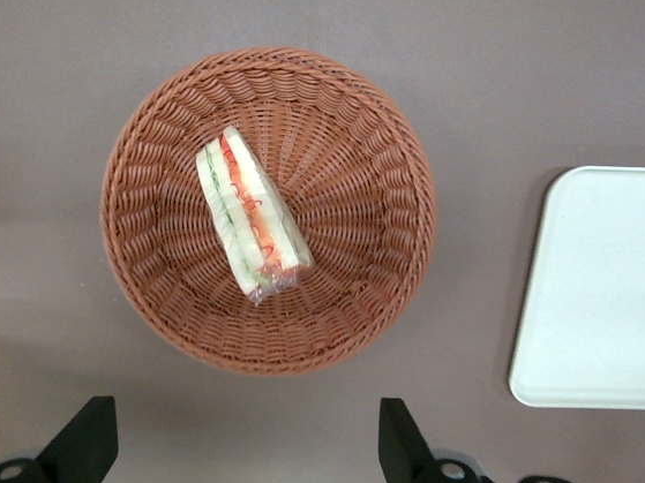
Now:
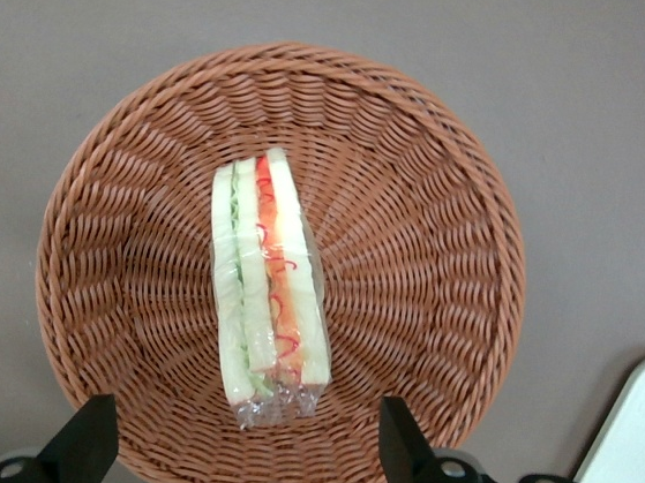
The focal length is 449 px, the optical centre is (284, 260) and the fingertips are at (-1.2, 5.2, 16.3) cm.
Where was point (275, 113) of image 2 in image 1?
[220, 102]
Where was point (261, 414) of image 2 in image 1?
[264, 294]
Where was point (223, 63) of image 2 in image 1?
[172, 86]
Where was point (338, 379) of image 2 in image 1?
[330, 267]
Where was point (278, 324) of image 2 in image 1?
[260, 240]
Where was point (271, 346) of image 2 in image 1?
[257, 254]
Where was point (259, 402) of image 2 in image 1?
[261, 288]
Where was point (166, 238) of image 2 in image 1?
[181, 212]
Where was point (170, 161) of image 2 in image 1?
[164, 160]
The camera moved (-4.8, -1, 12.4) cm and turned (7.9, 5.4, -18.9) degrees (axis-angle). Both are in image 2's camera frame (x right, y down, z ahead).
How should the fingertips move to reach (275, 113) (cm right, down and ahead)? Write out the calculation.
Same point in image 1: (220, 102)
Lens distortion: small
Without the rotation = (220, 102) rotated by (-7.9, -5.4, 18.9) degrees = (224, 148)
Parallax in x = 224 - 275 = -51 px
Pixels from centre = 224 - 284 = -60 px
Depth = (focal length * move right - pixels from centre * move ahead) / parallax = (449 * (-4.8) - (-60) * 12.4) / (-51) = (-2155.2 - (-744)) / (-51) = -1411.2 / (-51) = 27.7 cm
Right of the camera = (x - centre x) * depth / focal length = (275 - 284) * 27.7 / 449 = -0.6 cm
Down from the camera = (y - centre y) * depth / focal length = (113 - 260) * 27.7 / 449 = -9.1 cm
From the fingertips = (right, down, depth) - fingertips = (-0.6, -9.1, 27.7) - (-1.2, 5.2, 16.3) = (0.6, -14.3, 11.4) cm
Between the fingers? no
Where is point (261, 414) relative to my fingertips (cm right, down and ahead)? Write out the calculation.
Same point in image 1: (264, 294)
Lens distortion: small
Without the rotation = (264, 294) rotated by (-7.9, -5.4, 18.9) degrees = (201, 341)
Parallax in y = 341 - 414 = -73 px
Pixels from centre = 341 - 260 = 81 px
Depth = (focal length * move down - pixels from centre * move ahead) / parallax = (449 * (-1) - 81 * 12.4) / (-73) = (-449 - 1004.4) / (-73) = -1453.4 / (-73) = 19.9 cm
Right of the camera = (x - centre x) * depth / focal length = (261 - 284) * 19.9 / 449 = -1.0 cm
Down from the camera = (y - centre y) * depth / focal length = (414 - 260) * 19.9 / 449 = 6.8 cm
From the fingertips = (right, down, depth) - fingertips = (-1.0, 6.8, 19.9) - (-1.2, 5.2, 16.3) = (0.2, 1.6, 3.6) cm
Between the fingers? no
